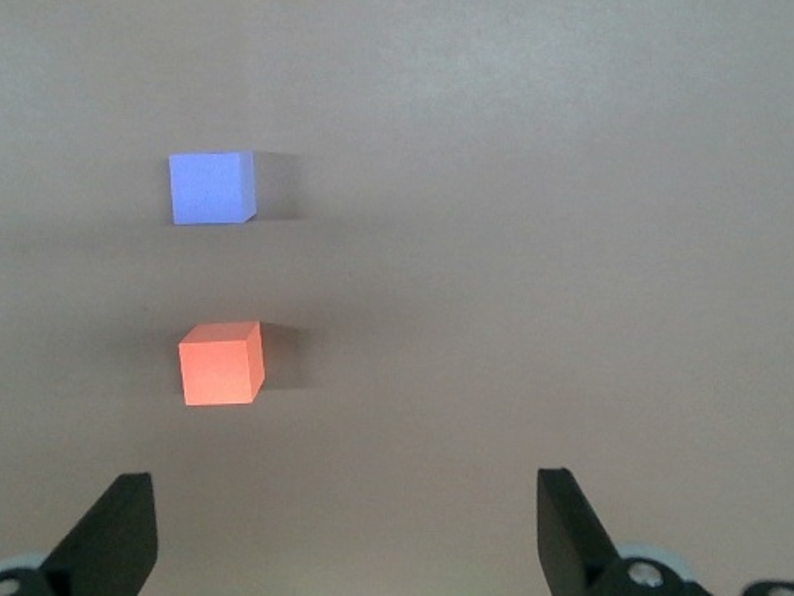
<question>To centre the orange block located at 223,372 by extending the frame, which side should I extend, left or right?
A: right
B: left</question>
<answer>B: left</answer>
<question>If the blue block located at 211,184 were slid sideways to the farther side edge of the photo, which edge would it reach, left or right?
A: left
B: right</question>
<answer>B: right</answer>
